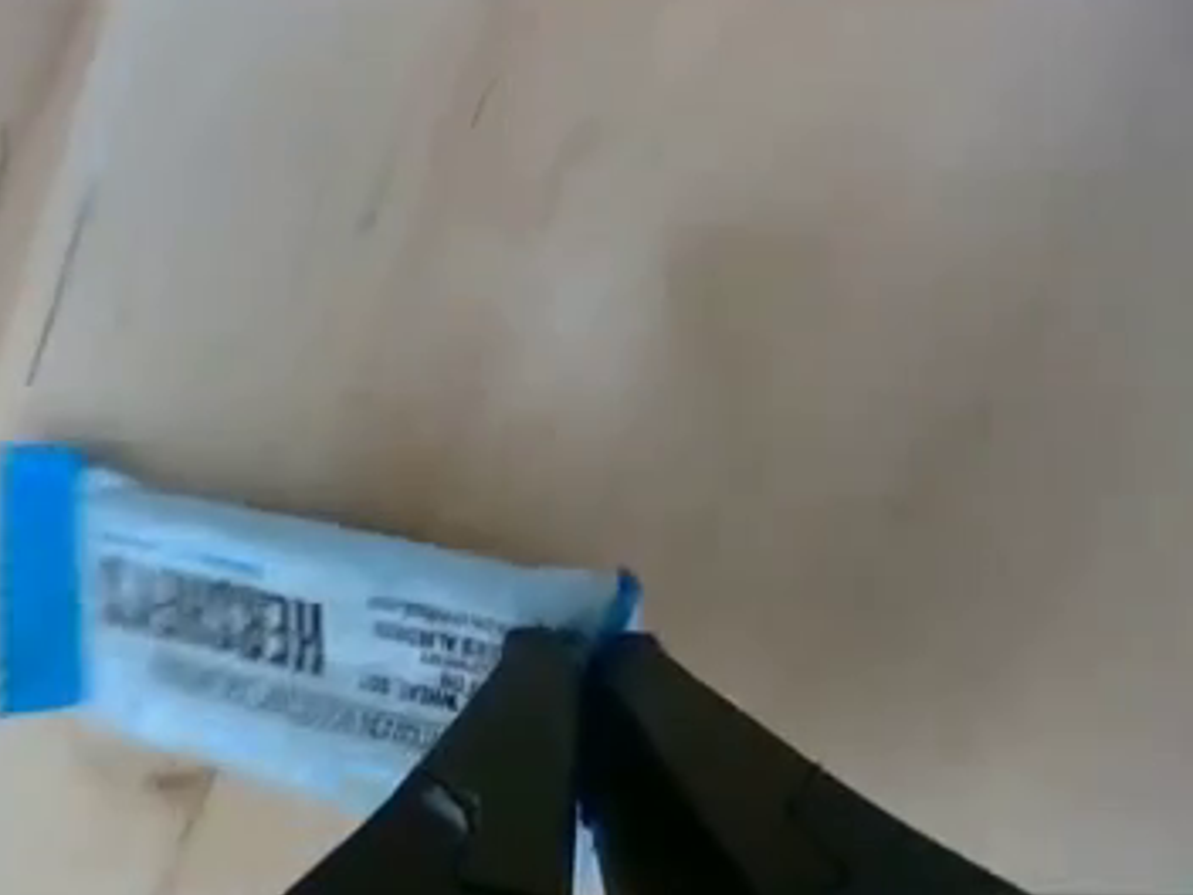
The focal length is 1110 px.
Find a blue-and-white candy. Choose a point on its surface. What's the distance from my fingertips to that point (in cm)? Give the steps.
Where the fingertips would meet: at (603, 691), depth ≈ 10.9 cm
Blue-and-white candy: at (269, 618), depth ≈ 12.5 cm
Forward = object depth - fingertip depth = 12.5 - 10.9 = 1.6 cm
Right of the fingertips ≈ -3.6 cm
Down from the fingertips ≈ -0.5 cm
Straight-line distance = √(forward² + right² + down²) = √(1.6² + (-3.6)² + (-0.5)²) = 4.0 cm
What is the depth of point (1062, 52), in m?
0.11
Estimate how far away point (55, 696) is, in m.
0.14
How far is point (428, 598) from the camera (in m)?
0.12
